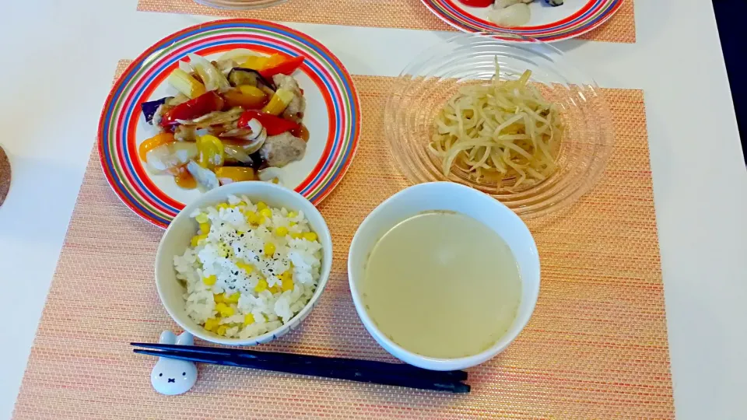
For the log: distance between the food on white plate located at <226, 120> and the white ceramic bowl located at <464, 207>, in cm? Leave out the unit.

18.7

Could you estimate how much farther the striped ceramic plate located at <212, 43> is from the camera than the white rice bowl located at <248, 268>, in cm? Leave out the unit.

11.6

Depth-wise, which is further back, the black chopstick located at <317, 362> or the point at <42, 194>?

point at <42, 194>

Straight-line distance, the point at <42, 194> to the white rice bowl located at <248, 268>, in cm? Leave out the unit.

19.7

